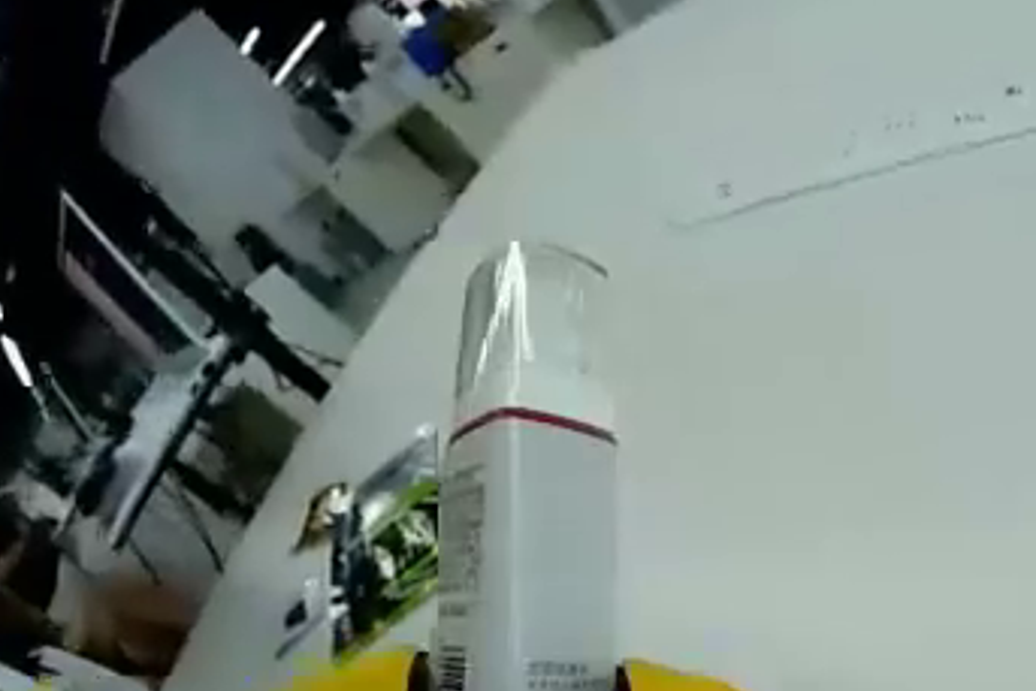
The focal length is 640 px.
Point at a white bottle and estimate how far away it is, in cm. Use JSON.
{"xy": [524, 517], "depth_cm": 10.2}
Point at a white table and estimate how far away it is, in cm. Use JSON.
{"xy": [1034, 369], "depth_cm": 17.4}
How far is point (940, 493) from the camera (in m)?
0.178
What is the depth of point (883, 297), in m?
0.248
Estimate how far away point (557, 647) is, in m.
0.096
